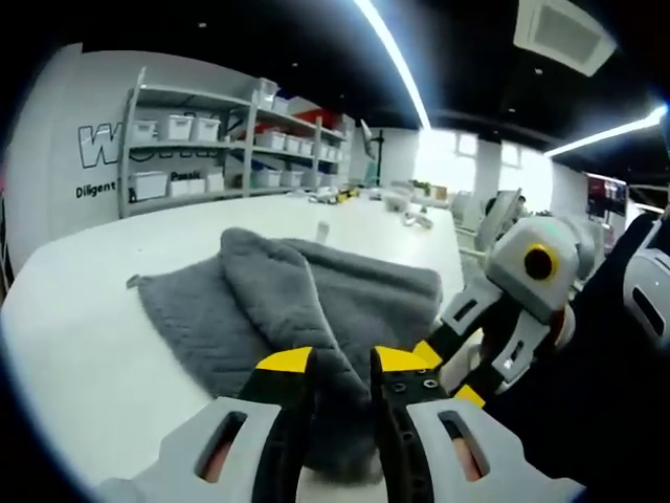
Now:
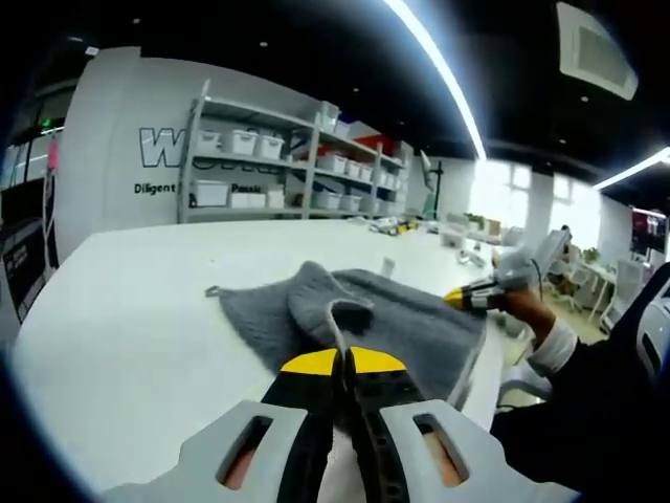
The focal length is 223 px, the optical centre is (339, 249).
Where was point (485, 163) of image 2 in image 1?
[429, 132]
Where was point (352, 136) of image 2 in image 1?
[291, 112]
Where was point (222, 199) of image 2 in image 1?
[162, 190]
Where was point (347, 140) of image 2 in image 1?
[285, 116]
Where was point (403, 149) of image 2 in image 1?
[344, 122]
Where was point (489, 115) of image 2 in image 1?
[435, 86]
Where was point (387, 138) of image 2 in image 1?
[327, 112]
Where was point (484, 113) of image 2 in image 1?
[429, 84]
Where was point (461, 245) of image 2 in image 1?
[405, 208]
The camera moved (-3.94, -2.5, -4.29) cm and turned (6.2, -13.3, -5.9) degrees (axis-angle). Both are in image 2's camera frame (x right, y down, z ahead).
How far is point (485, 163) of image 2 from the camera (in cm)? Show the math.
Match in image 1: (429, 132)
Lens distortion: too large to triangulate
Depth by eye ~ 456.8 cm
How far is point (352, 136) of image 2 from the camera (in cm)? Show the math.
Match in image 1: (291, 112)
Lens distortion: too large to triangulate
Depth by eye ~ 419.5 cm
